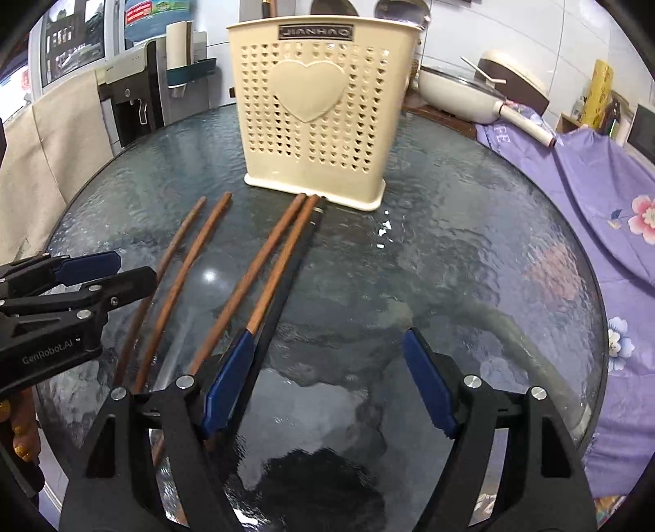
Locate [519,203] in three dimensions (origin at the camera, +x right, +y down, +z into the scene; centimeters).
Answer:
(27.0, -8.6, 27.3)

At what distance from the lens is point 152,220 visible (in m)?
0.192

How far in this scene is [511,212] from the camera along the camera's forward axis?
25.0cm

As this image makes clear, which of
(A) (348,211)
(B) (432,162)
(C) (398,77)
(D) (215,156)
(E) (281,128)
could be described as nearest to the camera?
(C) (398,77)

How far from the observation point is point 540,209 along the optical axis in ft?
0.903

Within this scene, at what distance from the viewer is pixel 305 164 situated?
0.199 m

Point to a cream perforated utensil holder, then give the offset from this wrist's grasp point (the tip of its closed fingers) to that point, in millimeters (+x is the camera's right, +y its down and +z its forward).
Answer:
(315, 110), offset (-10, -148, 29)

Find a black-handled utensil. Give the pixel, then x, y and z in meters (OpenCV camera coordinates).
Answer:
(294, 262), at (-0.022, -0.002, 0.170)

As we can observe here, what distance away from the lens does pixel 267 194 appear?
0.221 m

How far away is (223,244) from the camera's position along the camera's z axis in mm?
177

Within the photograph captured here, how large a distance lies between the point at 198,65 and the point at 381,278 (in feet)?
2.870

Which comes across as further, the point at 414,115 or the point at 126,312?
the point at 414,115

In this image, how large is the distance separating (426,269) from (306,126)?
14.0cm

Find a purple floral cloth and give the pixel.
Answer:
(593, 183)

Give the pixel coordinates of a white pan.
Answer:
(458, 94)

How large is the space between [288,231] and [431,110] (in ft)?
2.124

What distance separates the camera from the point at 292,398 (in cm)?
11.3

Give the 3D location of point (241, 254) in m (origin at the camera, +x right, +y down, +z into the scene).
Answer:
(-0.061, -0.007, 0.172)

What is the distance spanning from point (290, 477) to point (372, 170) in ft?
0.677

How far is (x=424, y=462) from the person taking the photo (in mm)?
90

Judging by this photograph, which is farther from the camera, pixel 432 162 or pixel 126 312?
pixel 432 162
